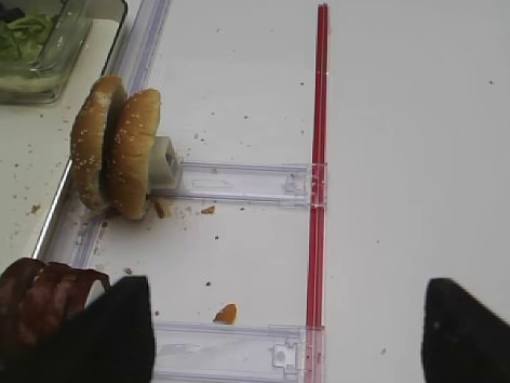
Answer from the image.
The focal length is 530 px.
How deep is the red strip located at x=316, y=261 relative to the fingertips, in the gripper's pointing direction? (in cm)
22.5 cm in the pointing direction.
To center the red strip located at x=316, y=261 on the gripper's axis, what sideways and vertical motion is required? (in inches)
Move the gripper 0.8 in right and 4.8 in down.
